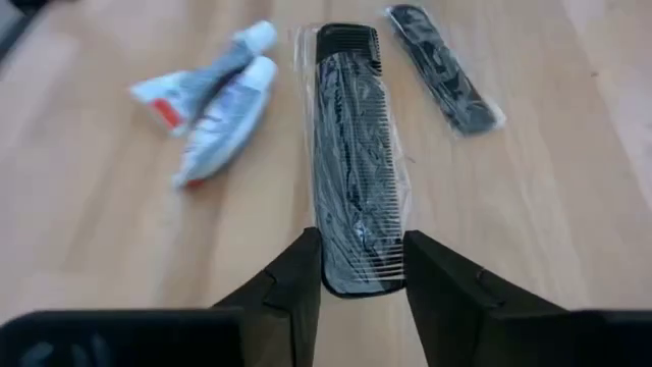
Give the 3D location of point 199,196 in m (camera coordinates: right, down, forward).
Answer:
(-0.071, 0.006, 0.183)

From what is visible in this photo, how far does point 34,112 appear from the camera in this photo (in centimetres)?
21.2

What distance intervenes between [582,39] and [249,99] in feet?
0.814

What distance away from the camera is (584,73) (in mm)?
226

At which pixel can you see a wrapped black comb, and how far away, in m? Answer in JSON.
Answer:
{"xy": [355, 199], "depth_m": 0.121}

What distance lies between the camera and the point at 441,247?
89 millimetres

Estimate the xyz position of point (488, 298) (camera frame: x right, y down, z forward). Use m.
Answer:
(0.030, 0.021, 0.061)

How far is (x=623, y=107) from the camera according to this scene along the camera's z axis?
8.33 inches

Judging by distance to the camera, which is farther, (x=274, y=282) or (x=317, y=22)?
(x=317, y=22)

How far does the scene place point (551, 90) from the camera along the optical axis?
0.719 feet

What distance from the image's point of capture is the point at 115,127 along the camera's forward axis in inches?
8.08

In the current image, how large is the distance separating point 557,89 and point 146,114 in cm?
27.2

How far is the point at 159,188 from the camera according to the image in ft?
0.607

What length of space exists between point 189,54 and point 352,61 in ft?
0.489

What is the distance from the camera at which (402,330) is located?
150 mm

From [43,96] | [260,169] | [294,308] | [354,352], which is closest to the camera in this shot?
[294,308]

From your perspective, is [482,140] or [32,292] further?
[482,140]

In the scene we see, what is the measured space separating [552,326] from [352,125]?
10.3 cm
